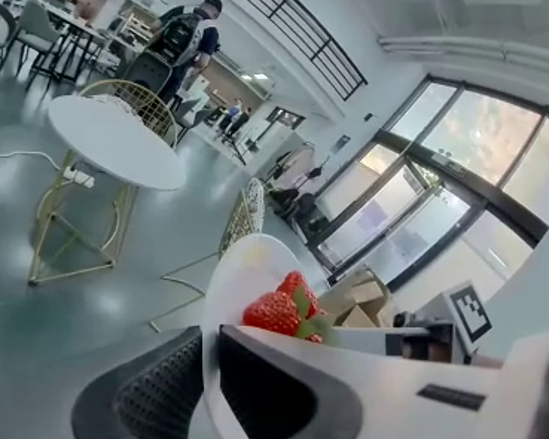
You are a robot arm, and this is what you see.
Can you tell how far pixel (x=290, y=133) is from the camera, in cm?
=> 535.2 cm
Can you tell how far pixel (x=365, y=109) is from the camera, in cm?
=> 493.2 cm
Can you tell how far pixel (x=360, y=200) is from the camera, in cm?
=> 428.9 cm
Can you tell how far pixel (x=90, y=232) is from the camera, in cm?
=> 92.4 cm
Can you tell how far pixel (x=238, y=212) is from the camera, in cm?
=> 87.6 cm
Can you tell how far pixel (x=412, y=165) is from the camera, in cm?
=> 388.9 cm
